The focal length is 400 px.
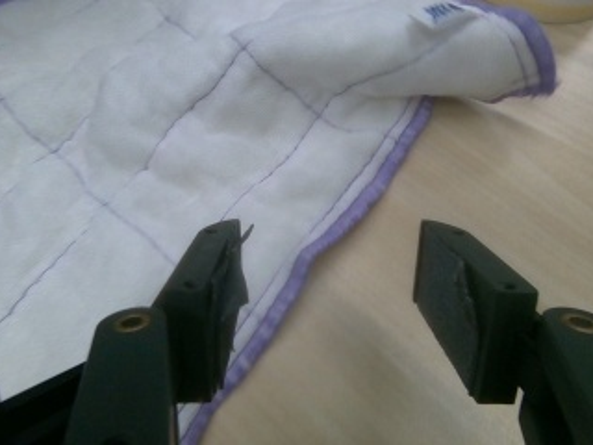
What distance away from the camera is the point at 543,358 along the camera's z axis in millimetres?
64

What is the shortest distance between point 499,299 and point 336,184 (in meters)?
0.101

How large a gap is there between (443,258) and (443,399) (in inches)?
2.42

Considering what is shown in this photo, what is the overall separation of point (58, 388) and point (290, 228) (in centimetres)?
10.4

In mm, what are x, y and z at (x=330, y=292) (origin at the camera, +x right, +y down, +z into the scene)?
(12, 25, 143)

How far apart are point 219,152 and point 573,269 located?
0.144 metres

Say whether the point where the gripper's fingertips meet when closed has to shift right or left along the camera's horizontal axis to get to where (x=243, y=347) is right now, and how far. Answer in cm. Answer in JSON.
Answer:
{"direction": "left", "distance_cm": 2.5}

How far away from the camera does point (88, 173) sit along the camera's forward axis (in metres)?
0.171

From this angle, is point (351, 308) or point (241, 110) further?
point (241, 110)

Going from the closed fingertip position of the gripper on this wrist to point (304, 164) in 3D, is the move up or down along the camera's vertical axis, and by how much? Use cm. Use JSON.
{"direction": "up", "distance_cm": 3.3}

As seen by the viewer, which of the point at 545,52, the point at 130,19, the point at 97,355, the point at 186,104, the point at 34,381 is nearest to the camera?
the point at 97,355

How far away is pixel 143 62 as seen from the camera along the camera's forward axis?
0.203 meters

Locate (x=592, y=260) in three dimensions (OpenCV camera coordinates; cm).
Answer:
(10.7, 1.4, 14.6)

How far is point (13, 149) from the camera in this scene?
17.9 centimetres

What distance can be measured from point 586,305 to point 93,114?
0.216 m

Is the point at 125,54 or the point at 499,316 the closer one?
the point at 499,316

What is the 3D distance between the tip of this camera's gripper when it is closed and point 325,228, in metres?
0.043

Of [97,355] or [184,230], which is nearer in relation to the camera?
[97,355]

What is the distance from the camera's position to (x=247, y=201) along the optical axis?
0.162 meters

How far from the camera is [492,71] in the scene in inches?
6.46

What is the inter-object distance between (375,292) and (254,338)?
4.5 cm

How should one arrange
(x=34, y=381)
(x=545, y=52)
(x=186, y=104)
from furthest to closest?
(x=186, y=104)
(x=545, y=52)
(x=34, y=381)

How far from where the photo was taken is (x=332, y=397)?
0.414 ft

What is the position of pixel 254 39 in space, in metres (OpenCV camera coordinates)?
(-0.020, -0.087, 0.192)

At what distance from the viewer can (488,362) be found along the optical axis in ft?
0.236

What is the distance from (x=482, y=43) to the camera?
0.159 m

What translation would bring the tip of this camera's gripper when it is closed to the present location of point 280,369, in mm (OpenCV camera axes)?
(-13, 39, 18)
